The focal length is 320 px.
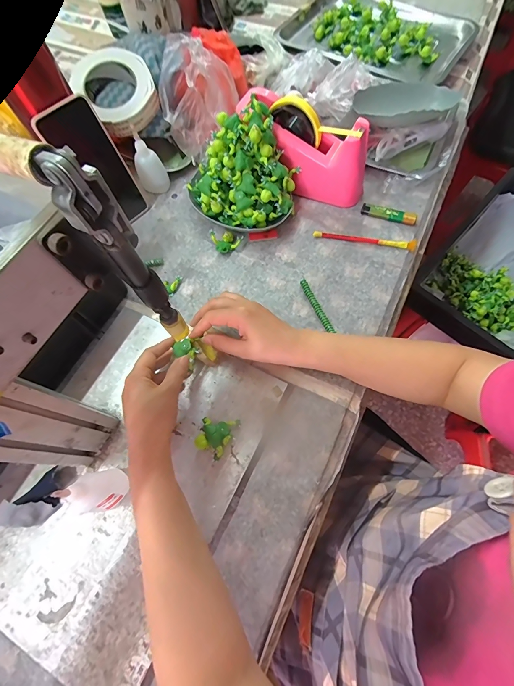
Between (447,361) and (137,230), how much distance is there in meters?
0.470

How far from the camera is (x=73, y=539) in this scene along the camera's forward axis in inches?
13.32

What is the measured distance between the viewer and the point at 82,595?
1.047 feet

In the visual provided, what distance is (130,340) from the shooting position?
16.69 inches

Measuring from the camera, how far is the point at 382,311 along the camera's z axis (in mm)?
430

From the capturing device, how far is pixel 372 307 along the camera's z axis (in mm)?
433

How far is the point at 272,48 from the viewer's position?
579 mm

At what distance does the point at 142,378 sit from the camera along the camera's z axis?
1.088ft

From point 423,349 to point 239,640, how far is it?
0.324 metres

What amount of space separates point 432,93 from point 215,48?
0.351m

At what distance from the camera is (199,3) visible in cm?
65.7

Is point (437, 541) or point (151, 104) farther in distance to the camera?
point (151, 104)

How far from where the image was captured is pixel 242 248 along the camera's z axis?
0.480 meters

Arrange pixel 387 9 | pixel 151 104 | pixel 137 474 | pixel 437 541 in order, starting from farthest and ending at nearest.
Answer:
pixel 387 9
pixel 151 104
pixel 137 474
pixel 437 541

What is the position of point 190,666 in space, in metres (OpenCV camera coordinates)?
(-0.046, 0.226, 0.225)

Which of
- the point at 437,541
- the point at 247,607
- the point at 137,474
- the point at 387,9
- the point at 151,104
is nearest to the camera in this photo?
the point at 437,541

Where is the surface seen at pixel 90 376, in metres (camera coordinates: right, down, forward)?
(-0.210, 0.043, 0.404)

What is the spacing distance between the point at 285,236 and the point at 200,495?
368 millimetres

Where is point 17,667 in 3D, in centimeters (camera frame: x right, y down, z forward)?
(-23.1, 31.4, 31.1)

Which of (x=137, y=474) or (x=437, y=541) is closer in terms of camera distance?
(x=437, y=541)

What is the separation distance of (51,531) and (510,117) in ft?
4.393

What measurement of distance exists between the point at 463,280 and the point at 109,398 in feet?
2.413

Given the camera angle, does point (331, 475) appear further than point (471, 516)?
Yes
